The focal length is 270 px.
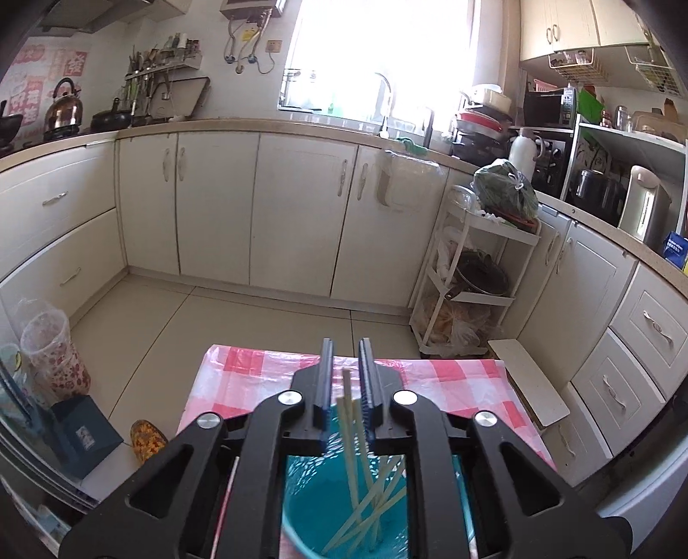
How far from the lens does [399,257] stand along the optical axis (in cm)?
110.5

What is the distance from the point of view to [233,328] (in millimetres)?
1022

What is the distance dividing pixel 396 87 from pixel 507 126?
0.676 meters

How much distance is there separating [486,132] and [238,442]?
1421 mm

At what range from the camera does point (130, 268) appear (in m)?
1.104

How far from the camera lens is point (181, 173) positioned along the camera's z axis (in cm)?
89.4

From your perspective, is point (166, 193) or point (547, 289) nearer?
point (547, 289)

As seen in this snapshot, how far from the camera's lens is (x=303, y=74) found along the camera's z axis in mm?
1183

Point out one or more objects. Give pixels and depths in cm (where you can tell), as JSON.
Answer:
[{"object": "patterned bucket", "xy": [54, 351]}, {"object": "white trolley", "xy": [481, 297], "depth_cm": 90.9}, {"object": "bin", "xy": [327, 508]}]

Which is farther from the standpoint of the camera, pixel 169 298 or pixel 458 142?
pixel 458 142

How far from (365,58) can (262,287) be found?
141.8cm

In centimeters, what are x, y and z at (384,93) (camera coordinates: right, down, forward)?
(24.4, -107.3, 124.4)

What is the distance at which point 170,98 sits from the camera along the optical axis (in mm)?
1009

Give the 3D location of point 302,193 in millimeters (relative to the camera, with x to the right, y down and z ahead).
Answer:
(-150, -329, 971)

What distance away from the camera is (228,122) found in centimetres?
81.6

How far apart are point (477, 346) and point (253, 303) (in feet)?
3.335

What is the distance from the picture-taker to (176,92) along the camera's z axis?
3.365 feet

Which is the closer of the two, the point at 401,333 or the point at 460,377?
the point at 460,377
